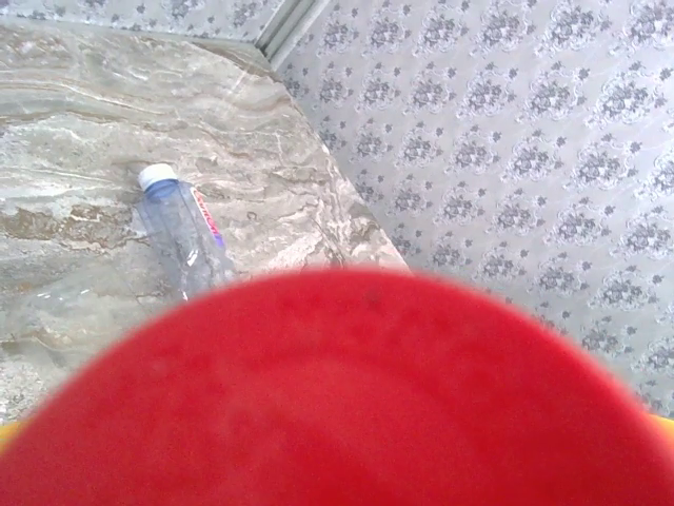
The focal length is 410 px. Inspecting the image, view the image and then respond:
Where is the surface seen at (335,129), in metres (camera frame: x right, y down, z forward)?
(-0.012, -0.220, 0.732)

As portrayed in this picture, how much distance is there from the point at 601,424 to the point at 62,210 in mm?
395

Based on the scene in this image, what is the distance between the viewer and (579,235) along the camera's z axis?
0.593 m

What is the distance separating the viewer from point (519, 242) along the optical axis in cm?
63.8

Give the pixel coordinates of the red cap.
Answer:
[348, 401]

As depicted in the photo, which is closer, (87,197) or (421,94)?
(87,197)

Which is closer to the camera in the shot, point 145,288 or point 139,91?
point 145,288

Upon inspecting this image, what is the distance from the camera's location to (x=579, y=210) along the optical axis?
1.909ft

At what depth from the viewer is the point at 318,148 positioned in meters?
0.655

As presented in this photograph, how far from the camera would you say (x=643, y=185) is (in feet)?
1.752

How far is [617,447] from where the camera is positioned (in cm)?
6.5

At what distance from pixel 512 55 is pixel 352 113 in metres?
0.262

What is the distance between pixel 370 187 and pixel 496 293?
0.281m

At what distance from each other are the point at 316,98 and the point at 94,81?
1.260 feet

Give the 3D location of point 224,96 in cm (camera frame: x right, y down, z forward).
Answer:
(-15.9, -21.3, 55.8)

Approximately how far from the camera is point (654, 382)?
60.9cm

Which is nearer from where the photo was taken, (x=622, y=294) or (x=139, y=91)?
(x=139, y=91)

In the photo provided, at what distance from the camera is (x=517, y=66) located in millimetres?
561
